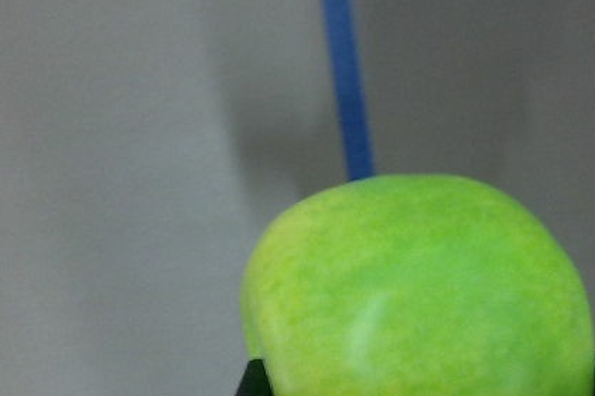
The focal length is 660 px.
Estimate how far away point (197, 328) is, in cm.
24.1
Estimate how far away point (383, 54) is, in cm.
23.1
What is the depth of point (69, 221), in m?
0.232
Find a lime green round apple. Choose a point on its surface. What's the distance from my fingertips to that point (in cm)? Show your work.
Where the fingertips would meet: at (430, 383), depth ≈ 16.0 cm
Lime green round apple: at (419, 331), depth ≈ 14.7 cm
Ahead = object depth - fingertip depth = 14.7 - 16.0 = -1.3 cm
Right of the fingertips ≈ -0.4 cm
Down from the fingertips ≈ -1.6 cm
Distance = √(ahead² + right² + down²) = √((-1.3)² + (-0.4)² + (-1.6)²) = 2.1 cm
